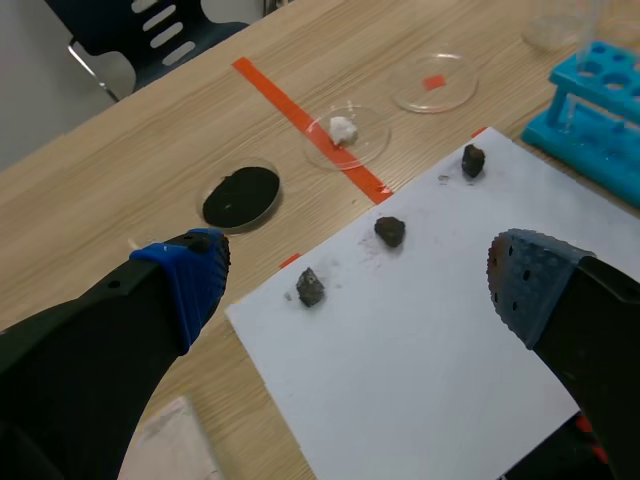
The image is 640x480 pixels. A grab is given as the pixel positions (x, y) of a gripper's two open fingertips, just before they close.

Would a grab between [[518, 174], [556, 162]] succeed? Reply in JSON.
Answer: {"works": false, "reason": "misses"}

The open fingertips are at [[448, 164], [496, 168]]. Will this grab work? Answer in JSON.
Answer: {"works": true}

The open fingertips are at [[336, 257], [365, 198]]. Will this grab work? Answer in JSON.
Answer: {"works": false, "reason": "misses"}

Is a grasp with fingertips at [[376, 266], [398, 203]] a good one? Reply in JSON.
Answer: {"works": true}

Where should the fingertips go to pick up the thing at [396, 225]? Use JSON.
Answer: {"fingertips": [[363, 238], [419, 230]]}

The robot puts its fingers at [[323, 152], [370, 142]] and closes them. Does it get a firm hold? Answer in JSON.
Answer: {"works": false, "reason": "slips"}

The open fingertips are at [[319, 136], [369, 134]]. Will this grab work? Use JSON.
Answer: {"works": true}

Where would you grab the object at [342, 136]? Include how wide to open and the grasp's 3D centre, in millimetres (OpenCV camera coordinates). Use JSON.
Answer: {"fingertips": [[321, 140], [366, 128]], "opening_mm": 48, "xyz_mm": [21, -116, 406]}

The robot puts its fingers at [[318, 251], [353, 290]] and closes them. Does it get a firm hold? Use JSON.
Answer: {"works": false, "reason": "misses"}

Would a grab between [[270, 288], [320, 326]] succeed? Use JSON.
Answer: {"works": false, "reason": "slips"}

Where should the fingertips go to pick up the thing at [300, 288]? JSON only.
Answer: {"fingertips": [[288, 305], [333, 278]]}

